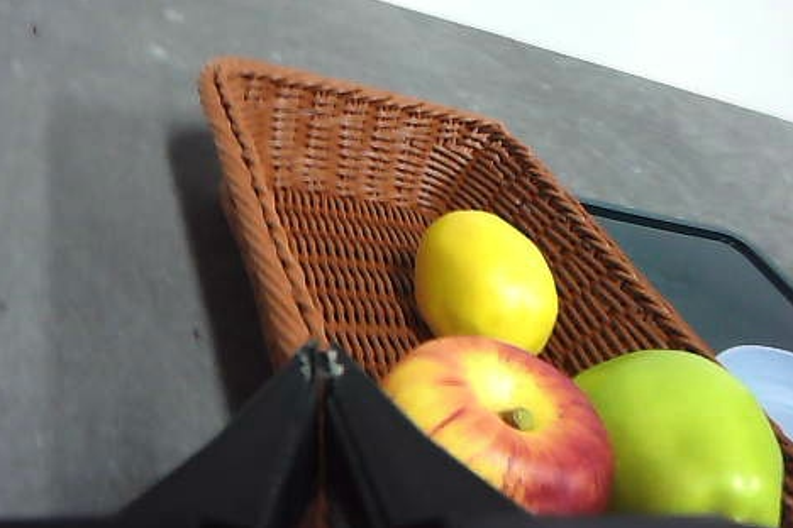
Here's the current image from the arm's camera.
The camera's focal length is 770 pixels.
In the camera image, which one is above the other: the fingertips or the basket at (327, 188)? The basket at (327, 188).
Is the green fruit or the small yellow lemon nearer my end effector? The green fruit.
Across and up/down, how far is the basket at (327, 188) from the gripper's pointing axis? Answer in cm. Right by 0.3 cm, down by 6.3 cm.
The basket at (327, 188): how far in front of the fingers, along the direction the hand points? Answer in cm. 29.5 cm.
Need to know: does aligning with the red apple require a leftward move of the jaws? No.
